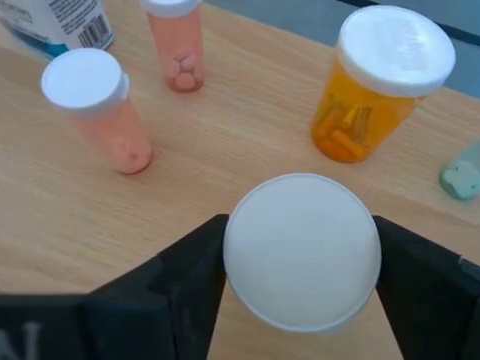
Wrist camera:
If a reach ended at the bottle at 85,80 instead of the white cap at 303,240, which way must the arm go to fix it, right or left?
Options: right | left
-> right
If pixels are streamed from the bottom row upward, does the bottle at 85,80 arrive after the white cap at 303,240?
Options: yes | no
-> yes
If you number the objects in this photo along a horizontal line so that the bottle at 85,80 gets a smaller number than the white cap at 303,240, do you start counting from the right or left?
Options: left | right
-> left
